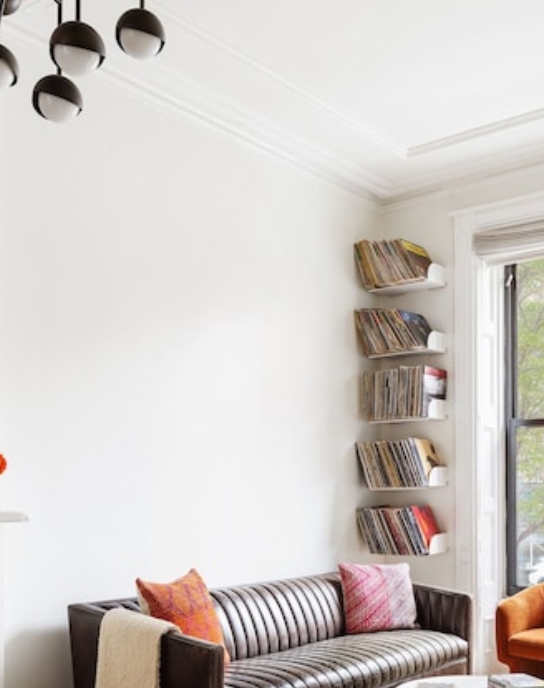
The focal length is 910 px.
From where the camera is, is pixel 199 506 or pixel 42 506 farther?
pixel 199 506

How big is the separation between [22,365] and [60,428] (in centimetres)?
32

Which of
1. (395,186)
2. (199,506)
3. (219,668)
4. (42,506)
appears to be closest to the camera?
(219,668)

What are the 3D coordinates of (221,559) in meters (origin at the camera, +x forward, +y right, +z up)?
(4.64, -0.26, -1.11)

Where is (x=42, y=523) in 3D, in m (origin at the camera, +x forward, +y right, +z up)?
(3.85, -0.97, -0.76)

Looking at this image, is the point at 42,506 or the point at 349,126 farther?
the point at 349,126

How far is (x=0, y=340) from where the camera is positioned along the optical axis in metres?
3.77

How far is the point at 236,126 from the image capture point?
4.96m

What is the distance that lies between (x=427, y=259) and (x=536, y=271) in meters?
0.69

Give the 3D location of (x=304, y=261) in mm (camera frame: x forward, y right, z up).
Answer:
(5424, 197, 485)

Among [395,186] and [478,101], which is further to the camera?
[395,186]

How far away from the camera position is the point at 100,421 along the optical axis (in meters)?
4.13

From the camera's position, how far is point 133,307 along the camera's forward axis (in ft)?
14.3

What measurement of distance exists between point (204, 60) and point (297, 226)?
4.28 ft

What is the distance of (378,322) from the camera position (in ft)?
18.6

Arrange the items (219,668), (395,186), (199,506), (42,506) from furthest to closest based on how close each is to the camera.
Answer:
(395,186)
(199,506)
(42,506)
(219,668)

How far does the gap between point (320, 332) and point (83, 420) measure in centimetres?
187

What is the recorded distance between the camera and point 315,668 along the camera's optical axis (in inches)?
146

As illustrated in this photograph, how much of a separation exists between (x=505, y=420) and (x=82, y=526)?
2819mm

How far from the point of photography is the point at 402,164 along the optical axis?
558cm

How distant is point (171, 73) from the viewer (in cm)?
448

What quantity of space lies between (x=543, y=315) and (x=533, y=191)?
764mm

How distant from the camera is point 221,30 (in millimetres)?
4135
